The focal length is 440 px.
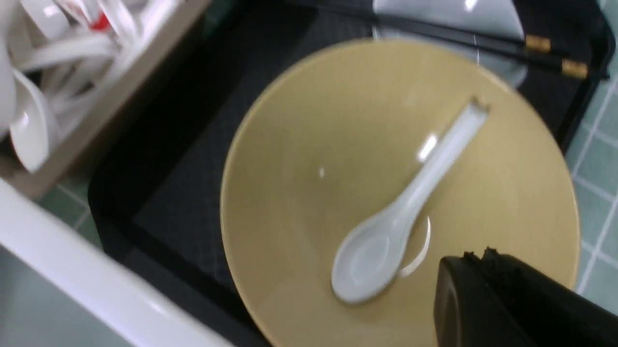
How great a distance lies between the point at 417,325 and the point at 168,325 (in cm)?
18.2

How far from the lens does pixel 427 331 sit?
30.2 centimetres

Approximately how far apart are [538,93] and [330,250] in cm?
23.6

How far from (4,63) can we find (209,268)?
19.9 cm

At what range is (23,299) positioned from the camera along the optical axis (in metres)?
0.33

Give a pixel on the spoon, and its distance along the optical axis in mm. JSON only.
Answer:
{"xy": [376, 246], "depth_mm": 330}

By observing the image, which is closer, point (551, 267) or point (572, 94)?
point (551, 267)

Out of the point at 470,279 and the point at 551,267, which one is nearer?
the point at 470,279

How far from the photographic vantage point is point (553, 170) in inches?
11.11

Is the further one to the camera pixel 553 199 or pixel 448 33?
pixel 448 33

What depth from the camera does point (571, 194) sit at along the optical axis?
27.2cm

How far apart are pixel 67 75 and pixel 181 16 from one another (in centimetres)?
10.2

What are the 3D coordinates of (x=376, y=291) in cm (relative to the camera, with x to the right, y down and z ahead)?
(4.8, 8.2, 31.9)

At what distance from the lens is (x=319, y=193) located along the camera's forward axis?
13.38 inches

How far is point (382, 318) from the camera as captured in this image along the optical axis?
31.1 cm

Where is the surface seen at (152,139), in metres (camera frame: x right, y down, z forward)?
(-0.131, -0.033, 0.364)

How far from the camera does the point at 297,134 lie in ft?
1.05

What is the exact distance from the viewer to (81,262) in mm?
200
